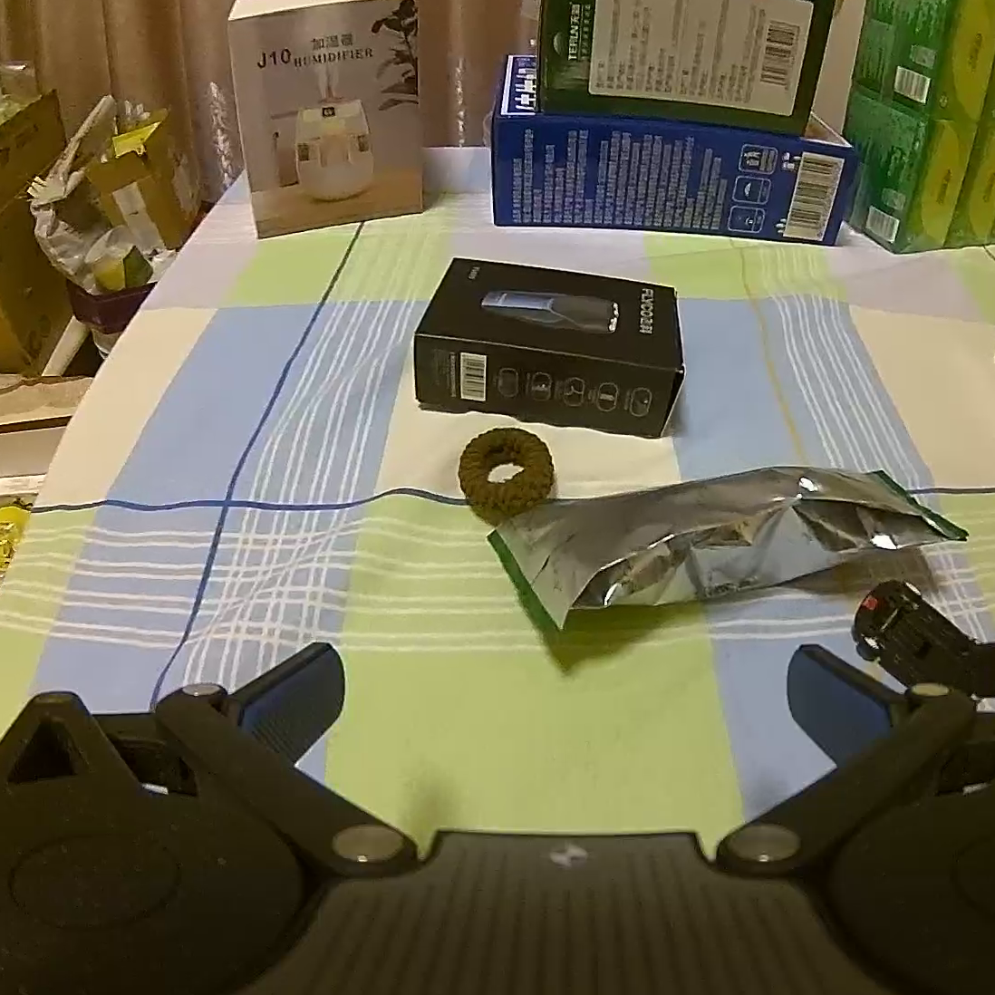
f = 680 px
The estimated depth of the blue box at pixel (557,171) from the camera is 0.45 metres.
Of the cardboard box at pixel (527,343) and the silver foil pouch, the one farther from the camera is the cardboard box.
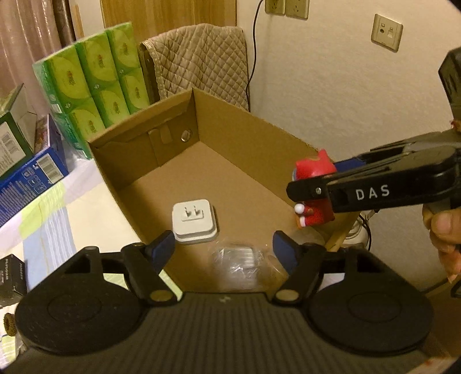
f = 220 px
The estimated depth of the white plug adapter from the camera is 0.30 metres.
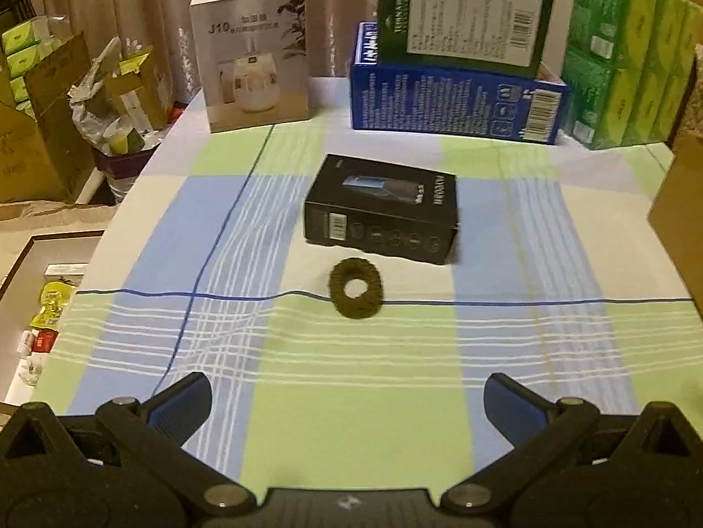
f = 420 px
The estimated depth of the green box at pixel (454,14) from the camera is 0.39 metres.
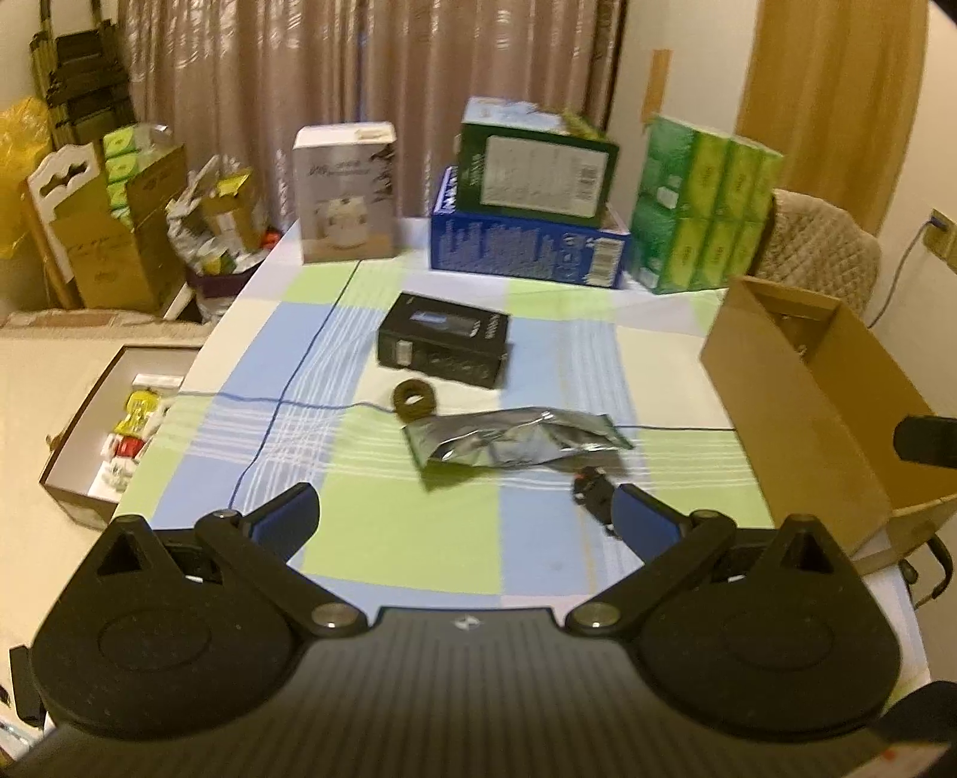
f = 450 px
The estimated depth of the black carton from the camera is 0.44 metres.
